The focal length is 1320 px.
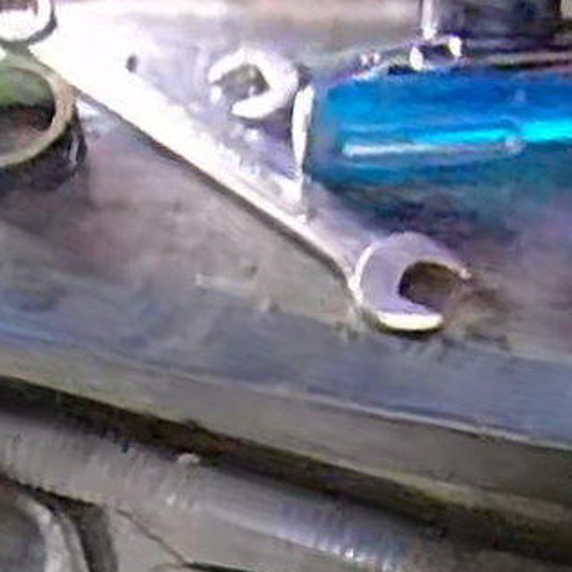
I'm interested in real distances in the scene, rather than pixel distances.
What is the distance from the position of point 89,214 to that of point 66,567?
96mm

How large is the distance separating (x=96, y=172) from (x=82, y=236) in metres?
0.021

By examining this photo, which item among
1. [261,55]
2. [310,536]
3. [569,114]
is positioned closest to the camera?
[310,536]

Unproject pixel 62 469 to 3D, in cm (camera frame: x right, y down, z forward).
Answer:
(-5.6, 4.6, 32.7)

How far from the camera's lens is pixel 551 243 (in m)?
0.345

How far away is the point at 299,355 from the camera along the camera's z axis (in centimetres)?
32.4

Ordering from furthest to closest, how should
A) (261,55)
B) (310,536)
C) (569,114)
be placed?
(261,55) > (569,114) > (310,536)

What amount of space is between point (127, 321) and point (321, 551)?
0.077 metres

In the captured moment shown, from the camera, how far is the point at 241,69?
387 millimetres

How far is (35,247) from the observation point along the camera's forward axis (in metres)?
0.353

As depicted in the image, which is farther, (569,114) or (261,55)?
(261,55)

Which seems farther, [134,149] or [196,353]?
[134,149]

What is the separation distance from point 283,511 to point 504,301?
0.077 metres

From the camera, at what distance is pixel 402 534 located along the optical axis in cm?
30.8

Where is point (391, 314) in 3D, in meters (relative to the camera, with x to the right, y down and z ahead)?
(0.026, 0.007, 0.330)

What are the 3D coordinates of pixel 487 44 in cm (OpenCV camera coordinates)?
(5.7, -6.8, 38.1)

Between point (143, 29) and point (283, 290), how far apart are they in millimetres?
123

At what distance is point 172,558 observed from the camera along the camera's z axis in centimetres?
34.9

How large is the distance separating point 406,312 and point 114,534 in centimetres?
9.9

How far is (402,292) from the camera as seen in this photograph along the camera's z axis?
0.333 m

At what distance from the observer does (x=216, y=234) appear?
1.161 ft

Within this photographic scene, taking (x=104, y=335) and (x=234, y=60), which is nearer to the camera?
(x=104, y=335)

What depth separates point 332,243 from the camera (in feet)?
1.124
